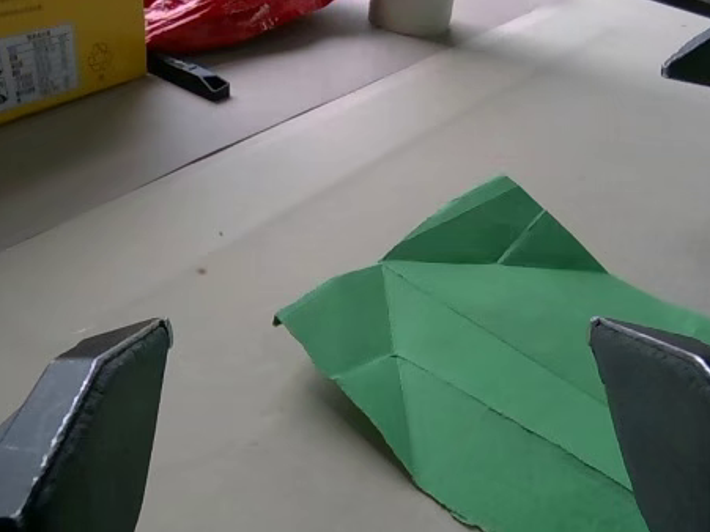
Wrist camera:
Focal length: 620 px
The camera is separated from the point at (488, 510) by 17.9 cm.
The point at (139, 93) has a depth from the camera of 37.3 cm.
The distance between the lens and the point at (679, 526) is 7.7 cm.
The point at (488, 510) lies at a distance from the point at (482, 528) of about 0.6 cm.
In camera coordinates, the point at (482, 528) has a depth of 17.4 cm.
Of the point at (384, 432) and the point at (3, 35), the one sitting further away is the point at (3, 35).
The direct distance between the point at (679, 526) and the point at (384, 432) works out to 12.5 cm.
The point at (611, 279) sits 27.0 cm from the camera.
